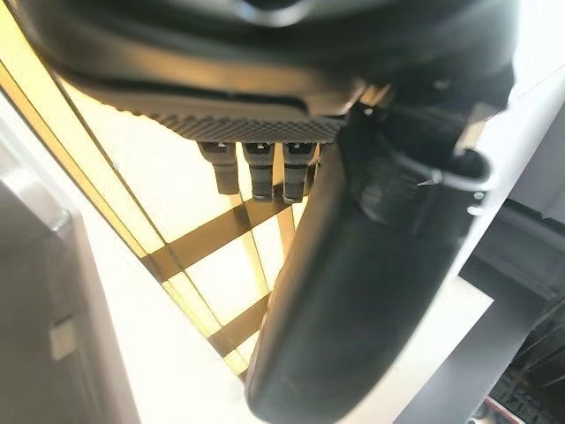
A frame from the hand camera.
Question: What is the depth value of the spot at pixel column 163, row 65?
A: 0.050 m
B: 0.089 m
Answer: A

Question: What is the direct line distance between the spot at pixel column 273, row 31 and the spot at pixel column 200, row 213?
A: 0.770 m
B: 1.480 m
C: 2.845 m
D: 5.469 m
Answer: A

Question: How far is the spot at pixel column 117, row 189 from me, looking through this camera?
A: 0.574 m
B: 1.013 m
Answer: A

